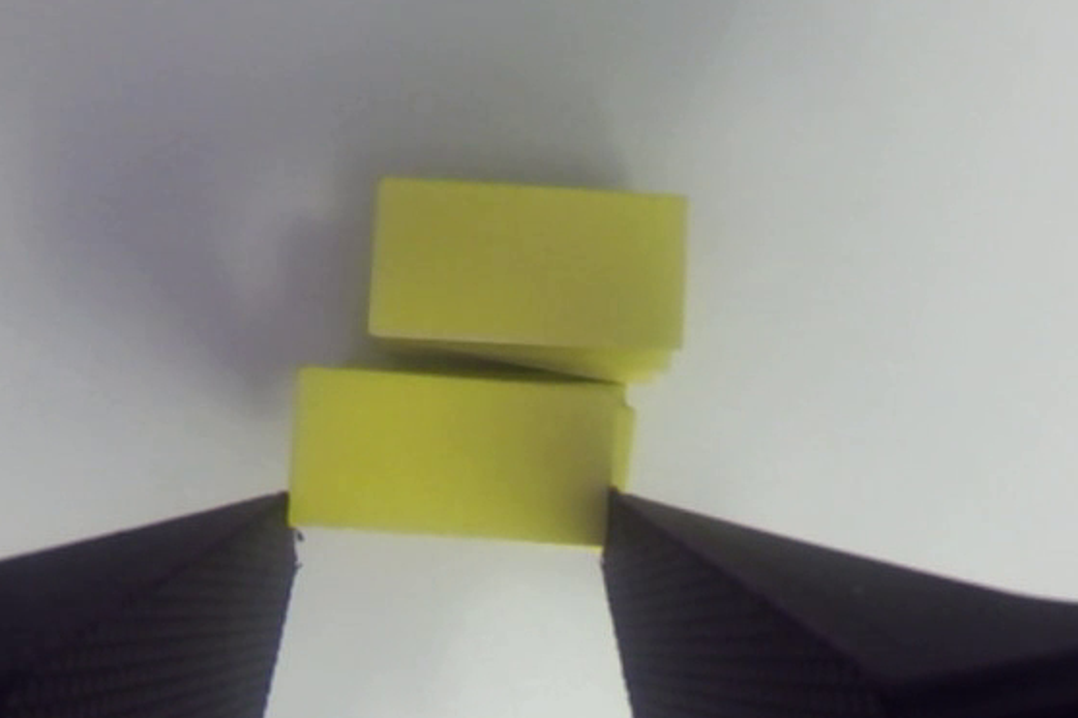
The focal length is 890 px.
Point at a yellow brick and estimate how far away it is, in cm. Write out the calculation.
Location: (523, 273)
Endpoints: (373, 270), (684, 290)
Size in pixels = sqrt((684 - 373)**2 + (290 - 270)**2) = 312 px
Physical size ~ 4.1 cm
Distance from the camera = focal length * physical size / size in pixels = 890 * 4.1 / 312 = 11.7 cm
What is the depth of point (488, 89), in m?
0.14
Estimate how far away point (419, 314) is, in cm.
11.6
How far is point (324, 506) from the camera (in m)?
0.13
